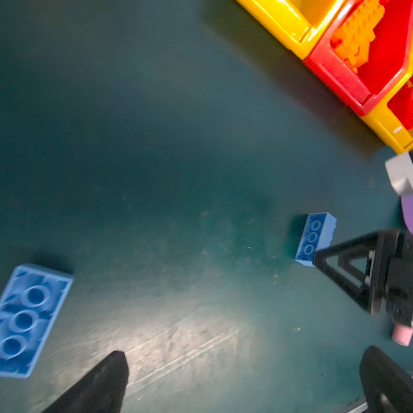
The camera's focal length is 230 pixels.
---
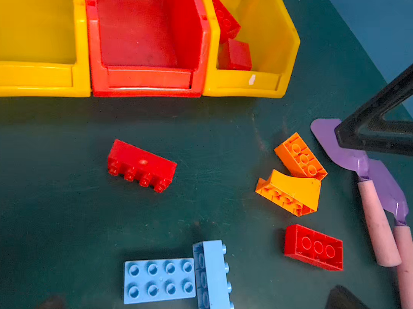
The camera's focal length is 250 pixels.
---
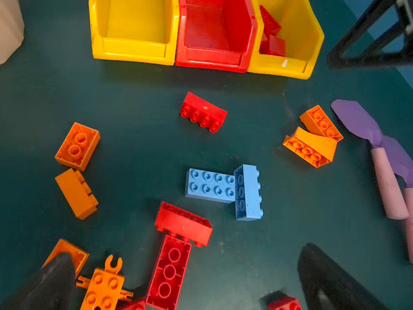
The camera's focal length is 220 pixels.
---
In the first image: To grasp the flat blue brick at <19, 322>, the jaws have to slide left.
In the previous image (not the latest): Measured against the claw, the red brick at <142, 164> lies left.
